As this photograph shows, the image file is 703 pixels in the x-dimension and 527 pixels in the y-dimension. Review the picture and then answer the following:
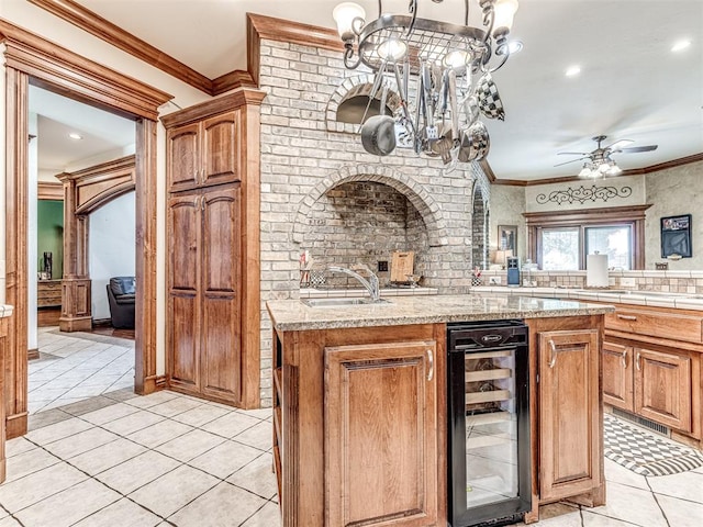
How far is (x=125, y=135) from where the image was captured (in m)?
5.21

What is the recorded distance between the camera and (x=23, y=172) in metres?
2.55

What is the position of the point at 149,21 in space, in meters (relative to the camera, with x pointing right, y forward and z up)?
(-1.61, 3.00, 1.94)

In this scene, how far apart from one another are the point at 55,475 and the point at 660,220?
947 centimetres

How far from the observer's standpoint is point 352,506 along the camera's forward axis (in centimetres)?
143

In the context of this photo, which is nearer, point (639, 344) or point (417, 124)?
point (417, 124)

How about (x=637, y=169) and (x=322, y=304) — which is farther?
(x=637, y=169)

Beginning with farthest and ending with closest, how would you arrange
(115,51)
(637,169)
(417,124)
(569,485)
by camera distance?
(637,169), (115,51), (417,124), (569,485)

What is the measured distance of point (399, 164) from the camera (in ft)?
11.4

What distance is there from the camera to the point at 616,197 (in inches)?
309

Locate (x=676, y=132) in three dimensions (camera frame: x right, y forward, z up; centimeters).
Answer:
(483, 558, 195)

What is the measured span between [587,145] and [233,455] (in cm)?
687

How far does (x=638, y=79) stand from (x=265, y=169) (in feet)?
13.4

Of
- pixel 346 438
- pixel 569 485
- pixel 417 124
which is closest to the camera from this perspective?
pixel 346 438

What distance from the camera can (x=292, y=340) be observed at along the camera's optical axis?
1385 mm

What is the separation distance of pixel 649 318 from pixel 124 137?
629 centimetres

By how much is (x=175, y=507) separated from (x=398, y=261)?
298 cm

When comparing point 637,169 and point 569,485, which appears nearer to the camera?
point 569,485

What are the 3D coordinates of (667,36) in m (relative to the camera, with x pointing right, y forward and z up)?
(2.74, 3.26, 1.97)

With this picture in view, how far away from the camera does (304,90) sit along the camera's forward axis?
315cm

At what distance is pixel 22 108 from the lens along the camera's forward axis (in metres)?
2.54

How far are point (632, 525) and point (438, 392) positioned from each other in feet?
3.50

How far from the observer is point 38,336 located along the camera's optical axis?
5.79 m
